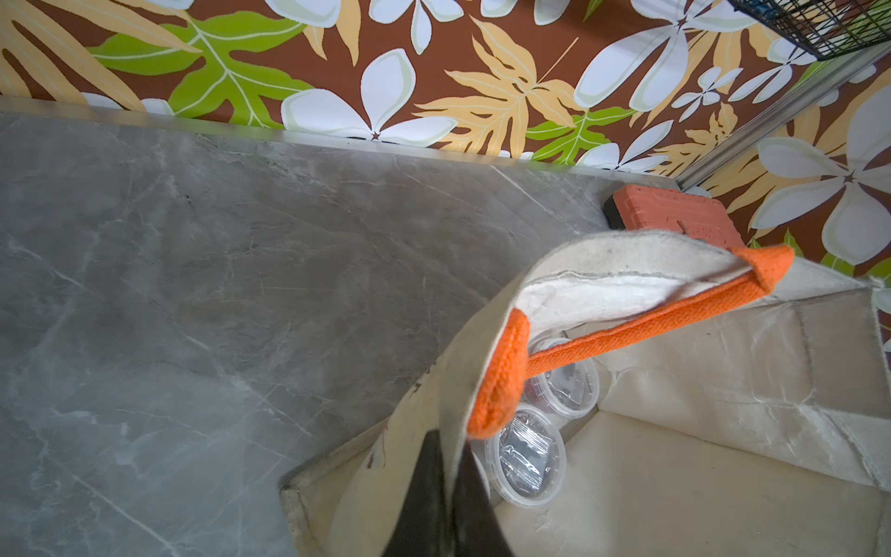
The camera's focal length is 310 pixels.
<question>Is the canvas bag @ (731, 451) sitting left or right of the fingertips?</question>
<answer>Right.</answer>
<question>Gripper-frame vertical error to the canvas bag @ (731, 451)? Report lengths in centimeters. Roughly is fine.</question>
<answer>Down: 14 centimeters.</answer>
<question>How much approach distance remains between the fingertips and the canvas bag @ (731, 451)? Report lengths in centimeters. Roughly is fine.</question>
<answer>Roughly 10 centimeters.</answer>
